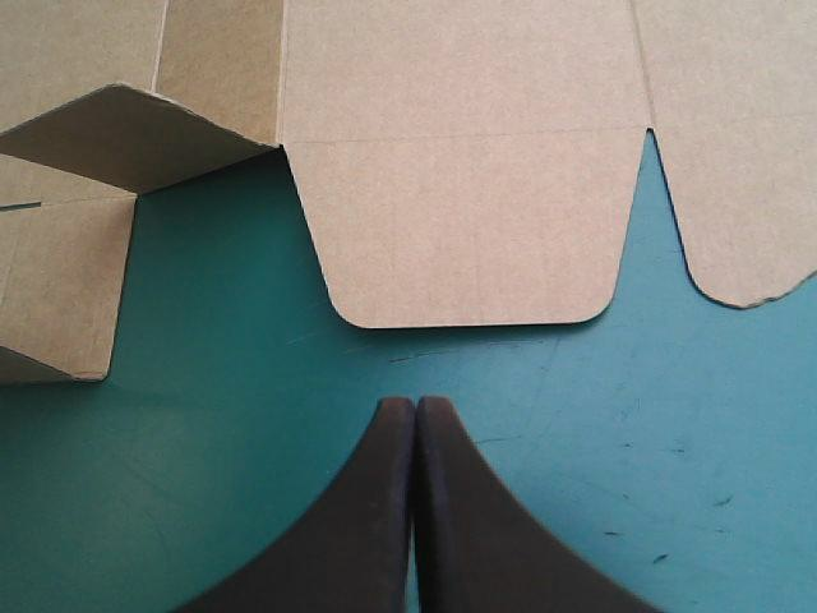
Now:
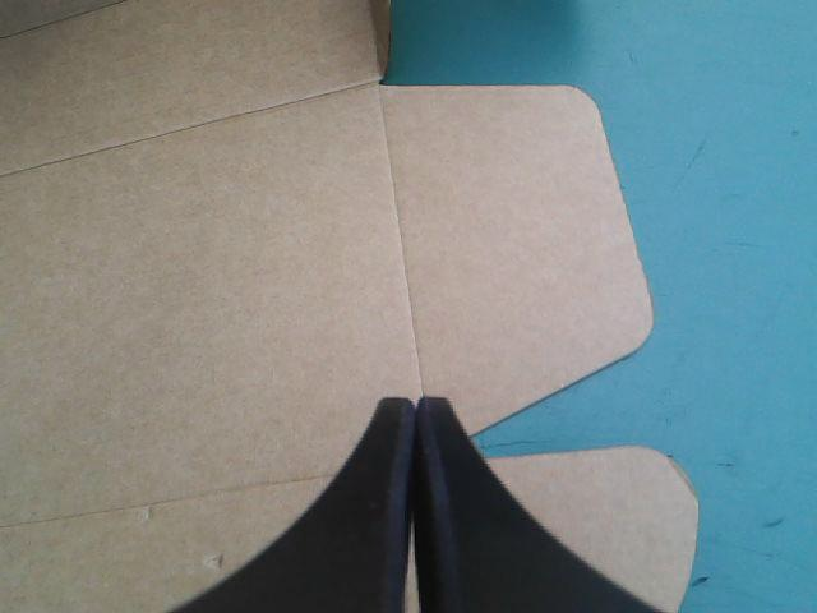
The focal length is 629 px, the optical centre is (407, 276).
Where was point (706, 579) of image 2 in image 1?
[666, 556]
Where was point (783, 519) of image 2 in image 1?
[732, 497]
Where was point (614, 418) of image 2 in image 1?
[577, 412]
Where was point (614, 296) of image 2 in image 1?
[573, 302]
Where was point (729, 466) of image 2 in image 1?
[681, 451]
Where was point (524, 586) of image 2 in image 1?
on the gripper
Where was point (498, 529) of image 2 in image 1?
on the gripper
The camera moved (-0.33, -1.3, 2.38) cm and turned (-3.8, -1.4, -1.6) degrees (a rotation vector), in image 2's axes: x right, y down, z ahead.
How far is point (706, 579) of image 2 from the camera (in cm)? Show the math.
Match in image 1: (666, 556)
Lens distortion: small
Corrected for the turn = (666, 556) rotated by (3.8, 1.4, 1.6) degrees = (670, 517)
Disparity in y = 517 - 579 = -62 px
Pixels from centre = 517 - 276 = 241 px
Depth = (focal length · move down - pixels from centre · move ahead) / disparity = (629 · (-1.3) - 241 · 2.38) / (-62) = (-817.7 - 573.58) / (-62) = -1391.28 / (-62) = 22.4 cm
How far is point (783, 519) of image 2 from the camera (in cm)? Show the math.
Match in image 1: (732, 497)
Lens distortion: small
Corrected for the turn = (732, 497) rotated by (3.8, 1.4, 1.6) degrees = (739, 463)
Disparity in y = 463 - 519 = -56 px
Pixels from centre = 463 - 276 = 187 px
Depth = (focal length · move down - pixels from centre · move ahead) / disparity = (629 · (-1.3) - 187 · 2.38) / (-56) = (-817.7 - 445.06) / (-56) = -1262.76 / (-56) = 22.5 cm
